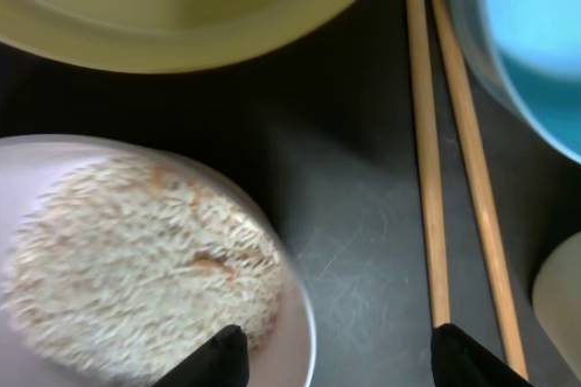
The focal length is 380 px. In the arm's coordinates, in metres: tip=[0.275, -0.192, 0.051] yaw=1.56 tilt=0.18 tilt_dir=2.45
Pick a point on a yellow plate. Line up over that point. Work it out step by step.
Yellow plate: at (117, 35)
Going straight down, the gripper lands at: (317, 248)
Error right in the image ~ -0.059 m
Error up in the image ~ 0.075 m
Image right, in the arm's axes = (cos(yaw), sin(yaw)) = (cos(1.56), sin(1.56)) = (0.011, 1.000)
Image up, in the arm's axes = (-sin(yaw), cos(yaw)) = (-1.000, 0.011)
Move = error right * image right + error up * image up = -0.059 * (0.011, 1.000) + 0.075 * (-1.000, 0.011) = (-0.076, -0.058) m
Goal = tip + move = (0.275, -0.192) + (-0.076, -0.058) = (0.199, -0.250) m
Length of the move = sqrt((-0.076)**2 + (-0.058)**2) = 0.096 m
Lined up before the move (within 0.02 m)? 0.096 >= 0.02, so no
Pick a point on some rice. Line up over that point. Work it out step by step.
Rice: at (142, 266)
Going straight down, the gripper lands at: (317, 248)
Error right in the image ~ -0.065 m
Error up in the image ~ -0.003 m
Image right, in the arm's axes = (cos(yaw), sin(yaw)) = (cos(1.56), sin(1.56)) = (0.011, 1.000)
Image up, in the arm's axes = (-sin(yaw), cos(yaw)) = (-1.000, 0.011)
Move = error right * image right + error up * image up = -0.065 * (0.011, 1.000) + (-0.003) * (-1.000, 0.011) = (0.002, -0.065) m
Goal = tip + move = (0.275, -0.192) + (0.002, -0.065) = (0.277, -0.257) m
Length of the move = sqrt(0.002**2 + (-0.065)**2) = 0.065 m
Lined up before the move (within 0.02 m)? 0.065 >= 0.02, so no
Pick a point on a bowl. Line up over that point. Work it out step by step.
Bowl: at (15, 386)
Going straight down, the gripper lands at: (317, 248)
Error right in the image ~ -0.114 m
Error up in the image ~ -0.045 m
Image right, in the arm's axes = (cos(yaw), sin(yaw)) = (cos(1.56), sin(1.56)) = (0.011, 1.000)
Image up, in the arm's axes = (-sin(yaw), cos(yaw)) = (-1.000, 0.011)
Move = error right * image right + error up * image up = -0.114 * (0.011, 1.000) + (-0.045) * (-1.000, 0.011) = (0.044, -0.114) m
Goal = tip + move = (0.275, -0.192) + (0.044, -0.114) = (0.319, -0.306) m
Length of the move = sqrt(0.044**2 + (-0.114)**2) = 0.122 m
Lined up before the move (within 0.02 m)? 0.122 >= 0.02, so no
